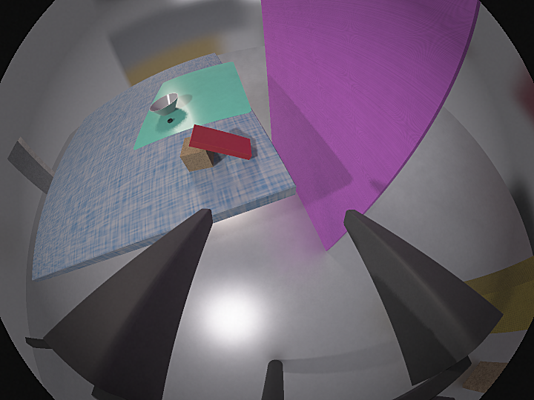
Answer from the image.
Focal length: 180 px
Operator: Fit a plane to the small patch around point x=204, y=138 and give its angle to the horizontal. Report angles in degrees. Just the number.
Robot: 33
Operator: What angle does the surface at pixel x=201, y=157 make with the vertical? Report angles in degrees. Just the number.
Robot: 0
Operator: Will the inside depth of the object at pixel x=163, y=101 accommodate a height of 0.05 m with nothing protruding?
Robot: no
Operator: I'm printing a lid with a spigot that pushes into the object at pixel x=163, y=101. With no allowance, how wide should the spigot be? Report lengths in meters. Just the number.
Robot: 0.09
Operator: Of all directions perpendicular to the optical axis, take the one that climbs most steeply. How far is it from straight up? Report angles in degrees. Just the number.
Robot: 61
